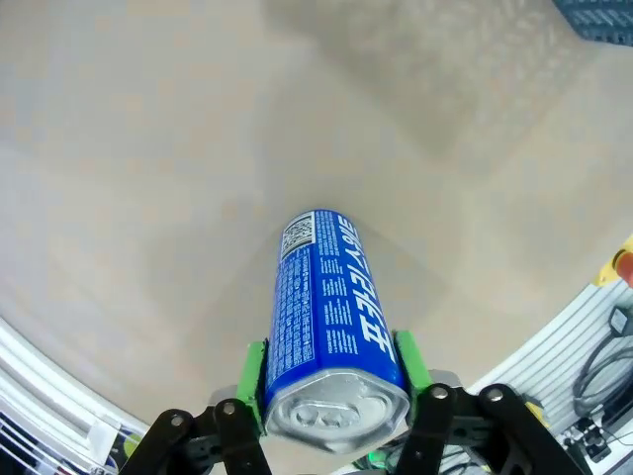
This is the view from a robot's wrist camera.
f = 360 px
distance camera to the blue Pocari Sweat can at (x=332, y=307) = 128 mm
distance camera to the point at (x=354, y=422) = 110 mm
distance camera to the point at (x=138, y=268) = 246 mm
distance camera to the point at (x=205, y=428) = 96 mm
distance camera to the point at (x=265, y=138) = 207 mm
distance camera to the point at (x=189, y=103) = 197 mm
